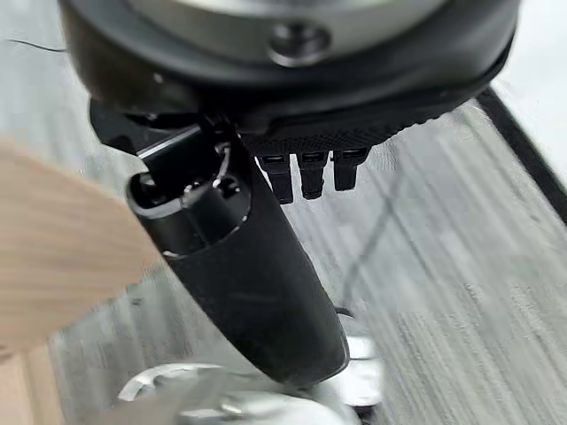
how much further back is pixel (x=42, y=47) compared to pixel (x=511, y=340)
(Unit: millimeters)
337 mm
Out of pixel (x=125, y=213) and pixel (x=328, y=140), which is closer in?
pixel (x=328, y=140)
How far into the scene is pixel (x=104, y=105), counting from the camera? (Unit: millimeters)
61 mm
